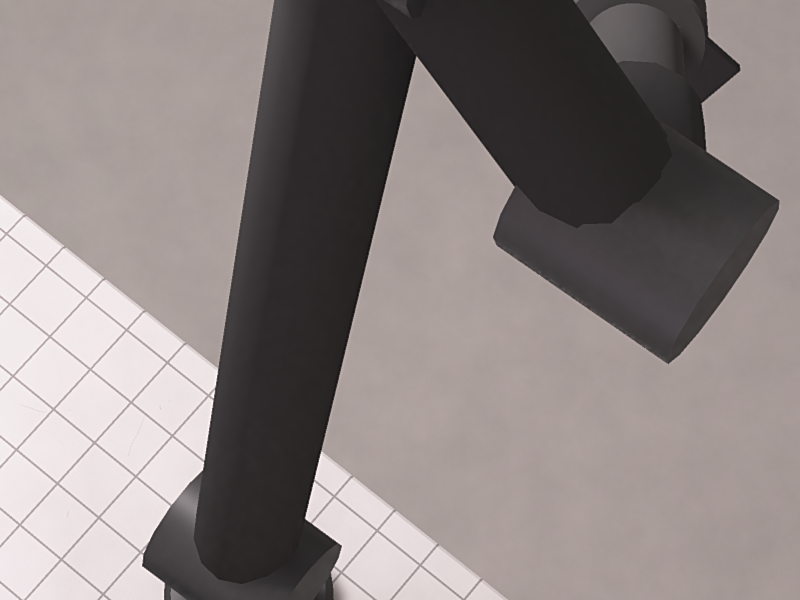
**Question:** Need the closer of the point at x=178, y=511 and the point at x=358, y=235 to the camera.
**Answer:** point at x=358, y=235

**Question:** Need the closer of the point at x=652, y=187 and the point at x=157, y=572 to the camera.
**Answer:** point at x=652, y=187

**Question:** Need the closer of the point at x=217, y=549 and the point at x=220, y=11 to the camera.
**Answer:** point at x=217, y=549

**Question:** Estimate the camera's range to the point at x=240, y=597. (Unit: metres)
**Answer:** 1.25

